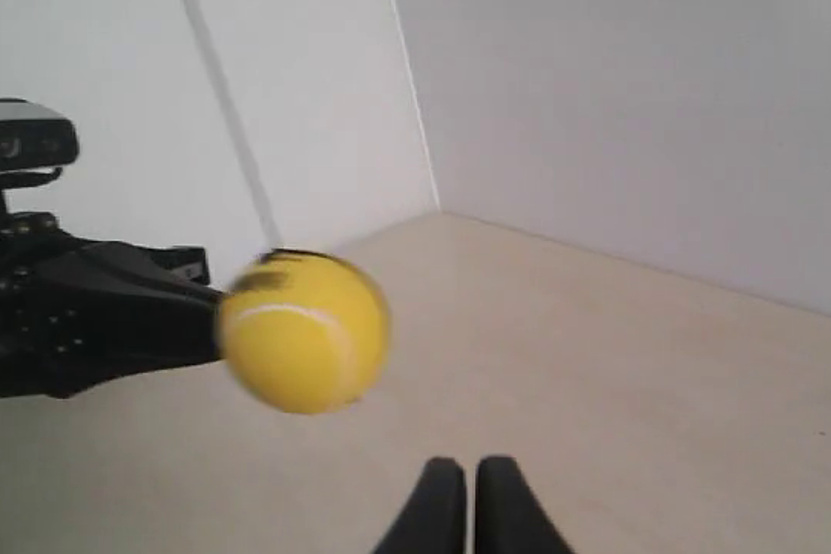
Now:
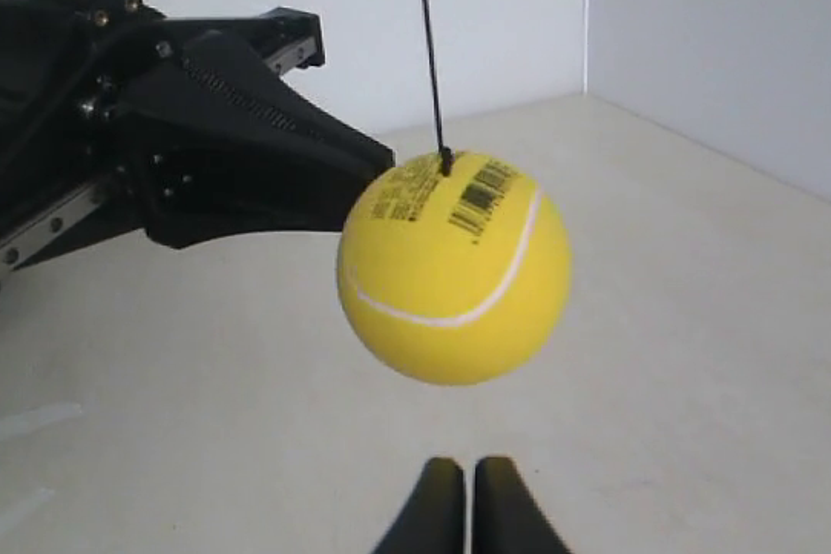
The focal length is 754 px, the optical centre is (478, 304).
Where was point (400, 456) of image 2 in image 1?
out of view
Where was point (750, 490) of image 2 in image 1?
[624, 516]
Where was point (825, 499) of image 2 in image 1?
[681, 510]
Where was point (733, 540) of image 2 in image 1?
out of view
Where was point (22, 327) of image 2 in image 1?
out of view
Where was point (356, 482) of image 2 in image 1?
out of view
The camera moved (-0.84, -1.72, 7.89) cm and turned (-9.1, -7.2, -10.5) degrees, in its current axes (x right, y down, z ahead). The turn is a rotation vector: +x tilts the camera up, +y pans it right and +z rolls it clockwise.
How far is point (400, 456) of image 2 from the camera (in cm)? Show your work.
Match in image 1: out of view, so can't triangulate
Depth ≈ 40.5 cm
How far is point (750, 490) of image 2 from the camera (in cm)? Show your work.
Match in image 1: (624, 516)
Lens distortion: small
With the camera's turn undone = (624, 516) rotated by (9.1, 7.2, 10.5) degrees = (687, 427)
Parallax in x = 687 - 750 = -63 px
Pixels from centre = 687 - 478 = 209 px
Depth = (focal length * move right - pixels from centre * move ahead) / parallax = (754 * (-0.84) - 209 * 7.89) / (-63) = (-633.36 - 1649.01) / (-63) = -2282.37 / (-63) = 36.2 cm
